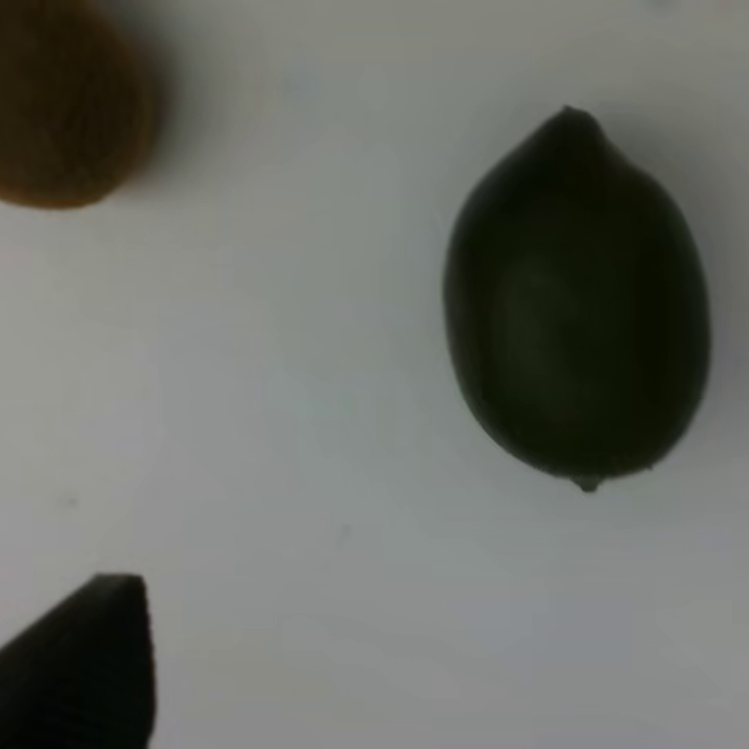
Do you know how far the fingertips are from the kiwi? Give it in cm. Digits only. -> 16.3
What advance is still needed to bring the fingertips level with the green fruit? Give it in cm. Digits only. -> 8.9
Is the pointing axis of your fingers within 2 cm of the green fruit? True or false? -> false
